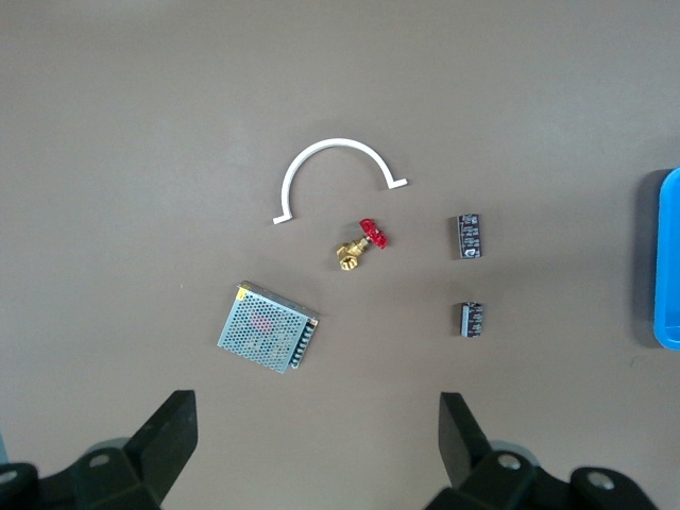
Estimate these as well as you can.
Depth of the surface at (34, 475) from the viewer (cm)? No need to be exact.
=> approximately 10 centimeters
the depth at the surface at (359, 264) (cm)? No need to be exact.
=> approximately 62 centimeters
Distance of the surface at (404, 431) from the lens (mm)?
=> approximately 664 millimeters
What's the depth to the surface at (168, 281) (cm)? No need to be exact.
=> approximately 64 centimeters
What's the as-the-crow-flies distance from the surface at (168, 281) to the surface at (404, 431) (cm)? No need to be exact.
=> approximately 45 centimeters
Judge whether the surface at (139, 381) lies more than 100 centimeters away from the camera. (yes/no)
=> no
